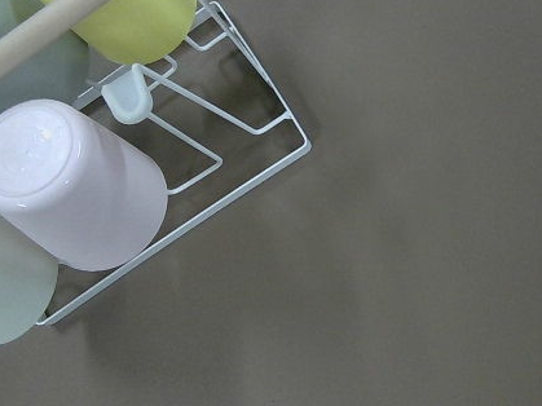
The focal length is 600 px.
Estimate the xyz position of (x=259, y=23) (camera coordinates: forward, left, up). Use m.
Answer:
(0.430, 0.008, 0.130)

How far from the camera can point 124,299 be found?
1.398 ft

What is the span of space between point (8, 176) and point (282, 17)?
0.232 m

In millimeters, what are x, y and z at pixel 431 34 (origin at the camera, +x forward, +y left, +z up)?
(397, -109, 114)

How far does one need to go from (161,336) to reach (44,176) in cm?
17.9

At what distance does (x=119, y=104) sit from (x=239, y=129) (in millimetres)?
160

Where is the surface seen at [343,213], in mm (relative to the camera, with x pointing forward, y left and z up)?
(395, -48, -7)

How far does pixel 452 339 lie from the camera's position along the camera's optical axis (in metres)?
0.367

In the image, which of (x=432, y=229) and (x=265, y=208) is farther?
(x=265, y=208)

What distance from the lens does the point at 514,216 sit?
0.368 meters

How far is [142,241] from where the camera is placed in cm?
33.2

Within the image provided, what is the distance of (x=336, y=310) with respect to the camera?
388 mm

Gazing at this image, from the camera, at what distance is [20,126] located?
0.279 metres

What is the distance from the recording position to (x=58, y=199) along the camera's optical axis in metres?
0.273

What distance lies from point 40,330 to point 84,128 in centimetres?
21.7

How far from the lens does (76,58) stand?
1.162ft

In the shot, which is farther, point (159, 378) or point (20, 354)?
point (20, 354)

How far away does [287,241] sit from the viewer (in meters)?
0.403

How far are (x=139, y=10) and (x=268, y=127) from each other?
0.125 m

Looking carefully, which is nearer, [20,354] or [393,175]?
[393,175]

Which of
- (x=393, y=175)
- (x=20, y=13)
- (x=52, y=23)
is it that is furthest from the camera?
(x=393, y=175)

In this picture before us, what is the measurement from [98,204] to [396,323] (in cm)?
19.6

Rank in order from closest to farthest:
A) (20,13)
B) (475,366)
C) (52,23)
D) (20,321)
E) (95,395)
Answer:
(52,23), (20,13), (20,321), (475,366), (95,395)
